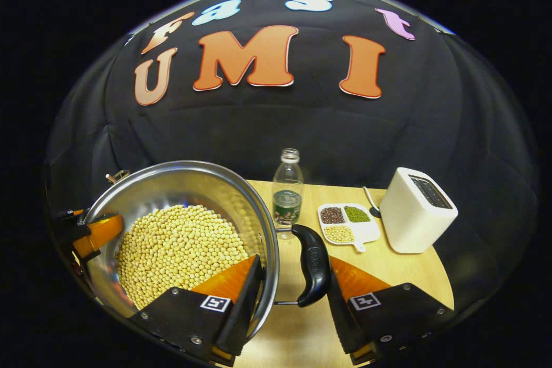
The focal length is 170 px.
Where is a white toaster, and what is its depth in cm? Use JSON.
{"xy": [418, 209], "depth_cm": 26.1}
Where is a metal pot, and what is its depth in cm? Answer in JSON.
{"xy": [176, 182], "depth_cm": 20.5}
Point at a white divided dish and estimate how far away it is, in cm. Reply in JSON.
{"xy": [364, 228], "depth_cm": 38.2}
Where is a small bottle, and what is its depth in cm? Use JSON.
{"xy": [288, 178], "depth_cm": 29.1}
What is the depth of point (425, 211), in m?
0.242
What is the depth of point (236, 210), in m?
0.192
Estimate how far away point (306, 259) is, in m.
0.117
